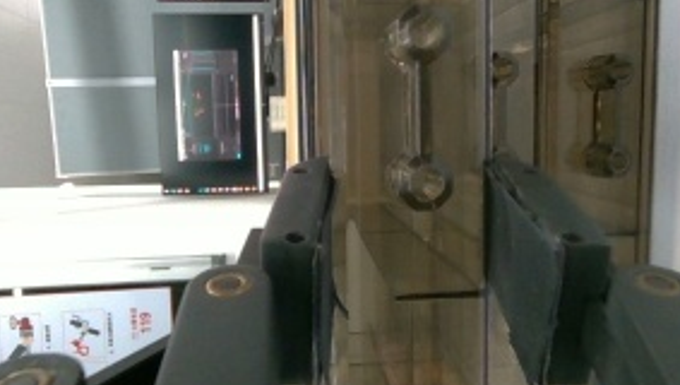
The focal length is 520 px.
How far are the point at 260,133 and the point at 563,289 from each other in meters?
1.692

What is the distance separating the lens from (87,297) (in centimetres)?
137.6

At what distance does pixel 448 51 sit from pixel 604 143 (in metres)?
0.083

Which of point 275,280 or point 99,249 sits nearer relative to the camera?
point 275,280

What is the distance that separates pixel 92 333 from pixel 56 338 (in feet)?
0.297

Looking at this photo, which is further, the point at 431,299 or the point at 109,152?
the point at 109,152

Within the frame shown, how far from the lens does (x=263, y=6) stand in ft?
5.243

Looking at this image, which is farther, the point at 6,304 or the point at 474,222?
the point at 6,304

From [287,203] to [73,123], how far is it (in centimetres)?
205.3

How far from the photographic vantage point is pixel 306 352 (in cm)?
7.9

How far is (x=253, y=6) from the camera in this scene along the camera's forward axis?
159.7 cm

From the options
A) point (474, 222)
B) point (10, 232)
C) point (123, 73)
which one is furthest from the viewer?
point (123, 73)

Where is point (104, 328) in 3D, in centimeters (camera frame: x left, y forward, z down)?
(61.5, 139.3, 35.4)

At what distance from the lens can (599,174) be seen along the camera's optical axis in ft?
0.497

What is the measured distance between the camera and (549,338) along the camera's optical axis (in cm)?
7.6

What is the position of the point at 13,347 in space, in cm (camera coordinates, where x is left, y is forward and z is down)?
(84.2, 138.0, 39.9)

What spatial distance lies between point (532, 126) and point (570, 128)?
0.041 ft

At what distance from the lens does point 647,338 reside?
0.061 m

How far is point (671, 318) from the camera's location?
0.209 ft

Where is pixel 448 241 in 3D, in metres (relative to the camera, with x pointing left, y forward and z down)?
(-0.020, 0.096, 0.009)

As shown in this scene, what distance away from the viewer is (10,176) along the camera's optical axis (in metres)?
2.822

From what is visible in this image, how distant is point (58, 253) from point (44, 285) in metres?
0.090

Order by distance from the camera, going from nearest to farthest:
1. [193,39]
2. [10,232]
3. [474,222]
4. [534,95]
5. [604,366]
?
[604,366]
[474,222]
[534,95]
[10,232]
[193,39]
